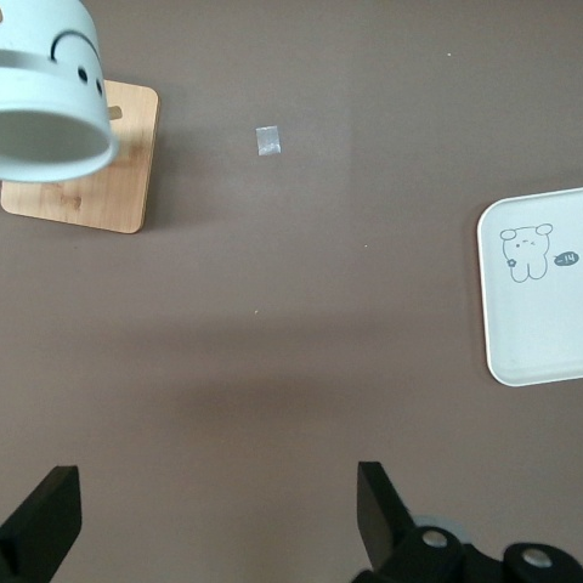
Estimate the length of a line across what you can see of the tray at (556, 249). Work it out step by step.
Real span ≈ 21.8 cm
Opposite edges: (555, 191), (569, 378)
Span in pixels = √((569 − 555)² + (378 − 191)²) = 188 px
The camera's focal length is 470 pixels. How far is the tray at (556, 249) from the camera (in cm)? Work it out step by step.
Depth = focal length × real span / span in pixels = 470 × 21.8 / 188 = 54.5 cm
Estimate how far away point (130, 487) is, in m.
0.58
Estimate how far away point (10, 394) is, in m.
0.57
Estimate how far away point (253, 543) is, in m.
0.59
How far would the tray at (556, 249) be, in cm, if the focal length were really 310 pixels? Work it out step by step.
Depth = focal length × real span / span in pixels = 310 × 21.8 / 188 = 35.9 cm
